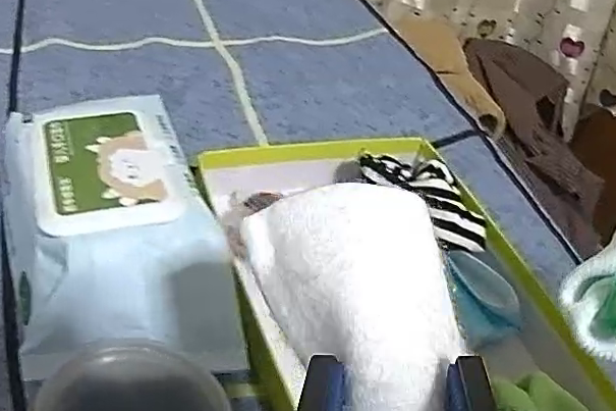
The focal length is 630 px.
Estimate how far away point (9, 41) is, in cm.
41.2
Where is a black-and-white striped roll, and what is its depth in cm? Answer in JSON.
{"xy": [457, 228], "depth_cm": 33.5}
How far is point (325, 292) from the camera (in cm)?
13.5
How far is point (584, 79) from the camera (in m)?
1.029
